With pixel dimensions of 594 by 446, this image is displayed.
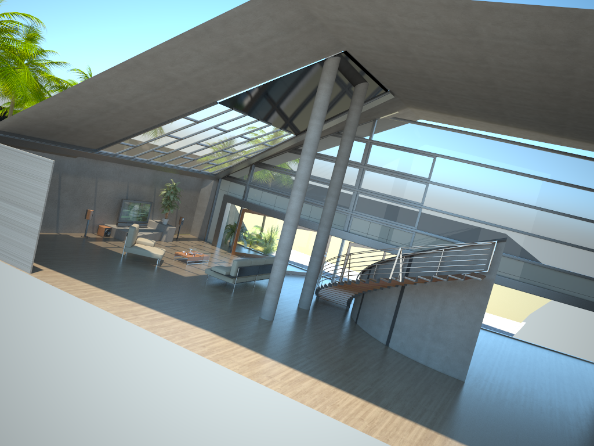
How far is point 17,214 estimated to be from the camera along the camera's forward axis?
12.5 metres

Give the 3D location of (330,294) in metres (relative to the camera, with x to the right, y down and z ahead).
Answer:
(1.07, 2.29, 16.43)

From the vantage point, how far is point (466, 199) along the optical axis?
57.9 feet

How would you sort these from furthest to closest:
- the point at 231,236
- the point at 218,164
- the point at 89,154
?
the point at 231,236 → the point at 218,164 → the point at 89,154

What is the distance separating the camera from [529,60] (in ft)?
32.8

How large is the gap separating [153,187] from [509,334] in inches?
589

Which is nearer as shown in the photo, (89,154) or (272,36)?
(272,36)

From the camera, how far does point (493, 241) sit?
40.0 ft

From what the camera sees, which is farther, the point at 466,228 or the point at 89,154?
the point at 466,228

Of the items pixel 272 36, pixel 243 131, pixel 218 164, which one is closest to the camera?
pixel 272 36

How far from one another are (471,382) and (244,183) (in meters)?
12.5

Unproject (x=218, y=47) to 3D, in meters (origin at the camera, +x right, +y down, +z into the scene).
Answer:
(-1.72, -3.84, 11.26)

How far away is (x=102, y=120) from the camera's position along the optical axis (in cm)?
1400

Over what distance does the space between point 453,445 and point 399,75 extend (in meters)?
9.26

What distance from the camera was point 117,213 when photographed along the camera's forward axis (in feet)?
63.4

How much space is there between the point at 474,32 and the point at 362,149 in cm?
982

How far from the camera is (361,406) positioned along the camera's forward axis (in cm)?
956

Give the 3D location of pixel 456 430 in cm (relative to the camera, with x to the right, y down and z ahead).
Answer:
(297, 385, 956)

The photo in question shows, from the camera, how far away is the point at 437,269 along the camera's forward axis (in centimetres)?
1303

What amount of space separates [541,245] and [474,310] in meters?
6.10

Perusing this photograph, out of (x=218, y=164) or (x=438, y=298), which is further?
(x=218, y=164)

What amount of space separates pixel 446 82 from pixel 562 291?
833cm

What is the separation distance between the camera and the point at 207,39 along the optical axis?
35.6 feet
